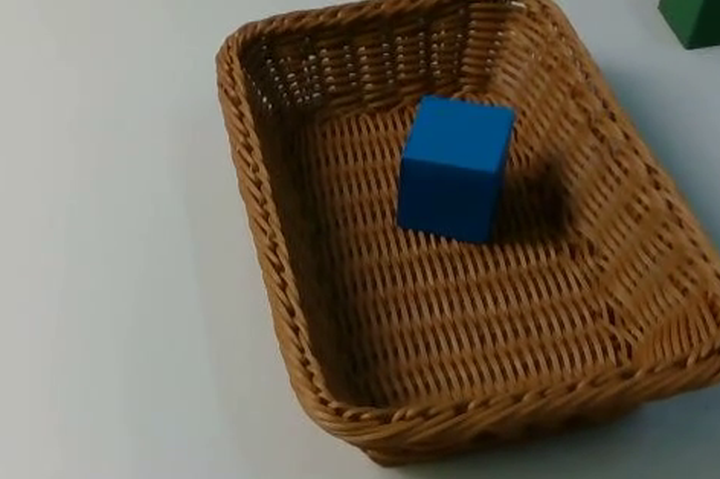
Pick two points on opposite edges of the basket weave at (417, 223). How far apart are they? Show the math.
Physical size ~ 19.7 cm
Opposite edges: (260, 263), (657, 163)
Size in the image = sqrt((657 - 260)**2 + (263 - 163)**2) = 409 px
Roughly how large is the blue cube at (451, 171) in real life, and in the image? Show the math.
Physical size ~ 6.9 cm
Opposite edges: (439, 234), (465, 101)
Size in the image = sqrt((465 - 439)**2 + (234 - 101)**2) = 136 px
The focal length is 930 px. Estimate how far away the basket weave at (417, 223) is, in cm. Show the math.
Distance from the camera = focal length * physical size / size in the image = 930 * 19.7 / 409 = 44.8 cm
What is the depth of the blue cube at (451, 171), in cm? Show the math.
Distance from the camera = focal length * physical size / size in the image = 930 * 6.9 / 136 = 47.2 cm
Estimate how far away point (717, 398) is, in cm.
45.3
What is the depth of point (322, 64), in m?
0.559
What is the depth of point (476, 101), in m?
0.570
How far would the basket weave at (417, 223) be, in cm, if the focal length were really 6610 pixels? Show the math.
Distance from the camera = focal length * physical size / size in the image = 6610 * 19.7 / 409 = 318.4 cm
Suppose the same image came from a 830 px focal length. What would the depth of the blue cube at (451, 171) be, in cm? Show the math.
Distance from the camera = focal length * physical size / size in the image = 830 * 6.9 / 136 = 42.1 cm
